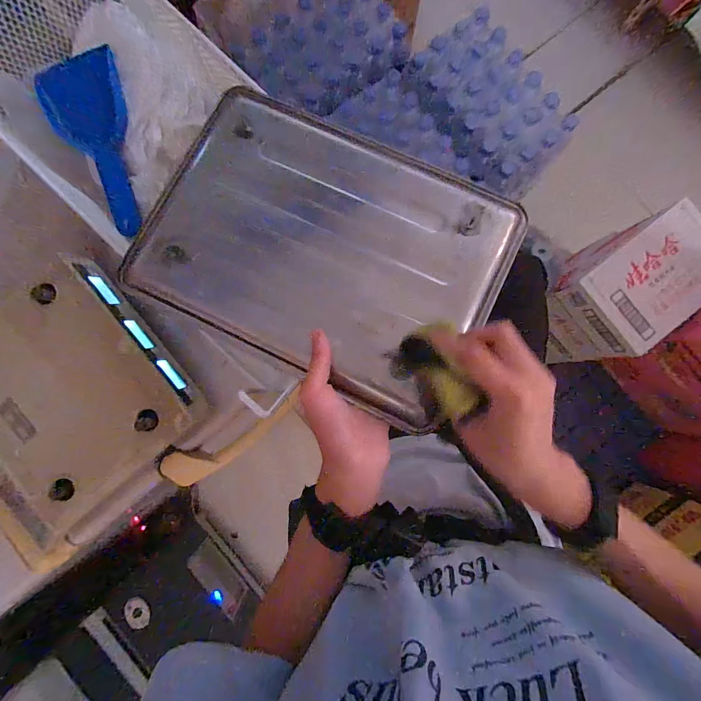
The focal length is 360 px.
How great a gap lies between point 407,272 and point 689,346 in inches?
44.79

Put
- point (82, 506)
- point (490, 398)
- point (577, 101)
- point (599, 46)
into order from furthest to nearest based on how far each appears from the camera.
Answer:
1. point (577, 101)
2. point (599, 46)
3. point (82, 506)
4. point (490, 398)

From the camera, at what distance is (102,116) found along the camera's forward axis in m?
0.540

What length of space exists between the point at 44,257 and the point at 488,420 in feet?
2.930

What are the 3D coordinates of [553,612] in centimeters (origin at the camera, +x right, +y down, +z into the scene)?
(14.2, 18.2, 24.9)

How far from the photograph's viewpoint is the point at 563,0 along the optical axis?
4.843 feet

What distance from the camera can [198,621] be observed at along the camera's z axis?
1.028 m

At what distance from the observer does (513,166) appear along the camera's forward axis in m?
0.758

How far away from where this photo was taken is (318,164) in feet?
1.147

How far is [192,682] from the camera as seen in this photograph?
277 millimetres

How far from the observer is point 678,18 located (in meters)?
1.250

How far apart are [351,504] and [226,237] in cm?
27.0

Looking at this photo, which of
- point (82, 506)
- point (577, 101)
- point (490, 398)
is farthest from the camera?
point (577, 101)

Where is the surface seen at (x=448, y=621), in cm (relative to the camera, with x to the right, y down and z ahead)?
(7.3, 20.3, 26.9)

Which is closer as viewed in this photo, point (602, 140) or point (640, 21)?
point (640, 21)

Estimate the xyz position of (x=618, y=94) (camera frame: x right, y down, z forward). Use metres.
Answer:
(1.158, -1.109, 1.549)

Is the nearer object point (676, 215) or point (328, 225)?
point (328, 225)

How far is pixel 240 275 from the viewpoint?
0.345 m

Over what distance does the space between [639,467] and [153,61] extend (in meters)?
1.697

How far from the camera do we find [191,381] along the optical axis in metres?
0.576

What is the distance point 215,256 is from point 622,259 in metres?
1.078

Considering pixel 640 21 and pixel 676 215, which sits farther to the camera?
pixel 640 21

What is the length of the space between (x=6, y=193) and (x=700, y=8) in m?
2.053
